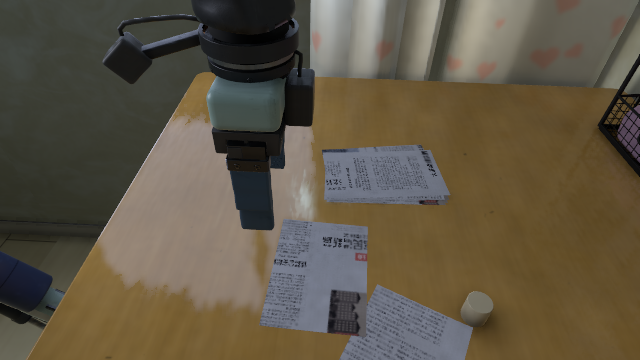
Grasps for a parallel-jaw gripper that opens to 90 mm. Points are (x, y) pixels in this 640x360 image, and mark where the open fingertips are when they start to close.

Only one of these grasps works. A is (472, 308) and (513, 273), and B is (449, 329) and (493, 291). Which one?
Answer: B

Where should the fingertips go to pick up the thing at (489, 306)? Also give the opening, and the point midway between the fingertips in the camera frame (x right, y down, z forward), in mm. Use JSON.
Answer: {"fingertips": [[452, 299], [497, 326]], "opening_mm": 47, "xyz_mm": [157, 135, 394]}

